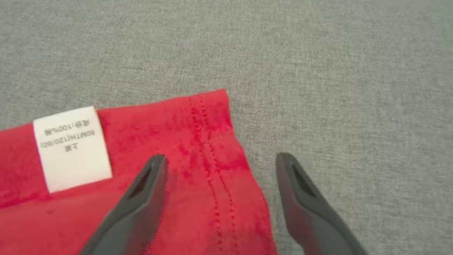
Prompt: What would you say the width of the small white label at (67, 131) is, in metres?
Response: Looks like 0.030 metres.

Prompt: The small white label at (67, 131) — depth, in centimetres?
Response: Maybe 12.9 centimetres.

